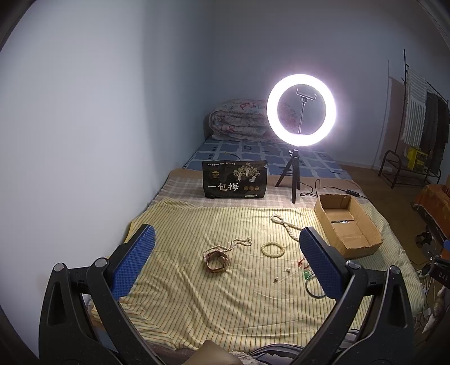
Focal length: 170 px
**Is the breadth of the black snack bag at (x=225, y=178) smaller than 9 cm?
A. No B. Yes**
A

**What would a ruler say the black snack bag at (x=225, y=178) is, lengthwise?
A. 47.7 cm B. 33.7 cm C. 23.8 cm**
C

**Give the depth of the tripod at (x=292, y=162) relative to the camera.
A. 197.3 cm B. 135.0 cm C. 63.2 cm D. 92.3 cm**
C

